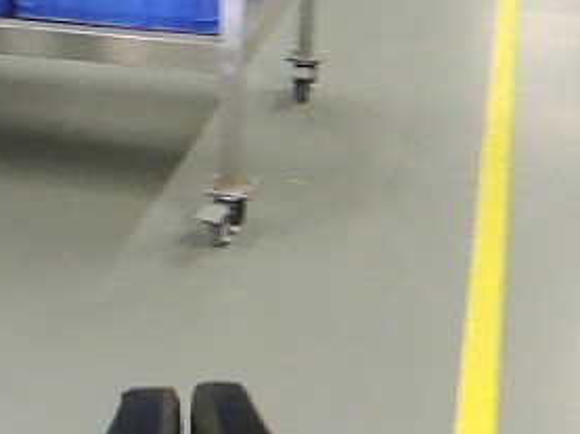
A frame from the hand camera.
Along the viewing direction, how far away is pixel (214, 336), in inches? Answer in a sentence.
In camera coordinates, pixel (214, 336) has a depth of 68.3 inches.
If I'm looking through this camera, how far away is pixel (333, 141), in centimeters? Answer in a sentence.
The camera is separated from pixel (333, 141) by 242.3 centimeters.
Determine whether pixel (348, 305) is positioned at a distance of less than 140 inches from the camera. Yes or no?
yes
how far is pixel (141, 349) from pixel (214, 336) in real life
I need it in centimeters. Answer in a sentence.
As the crow flies, pixel (214, 336) to pixel (141, 349) is 12.5 centimeters.
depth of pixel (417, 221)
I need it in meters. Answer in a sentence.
Relative to the camera, pixel (417, 221) sits at a depth of 2.102 meters.
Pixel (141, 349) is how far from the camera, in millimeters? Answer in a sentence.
From where the picture was taken, pixel (141, 349) is about 1697 millimeters away.
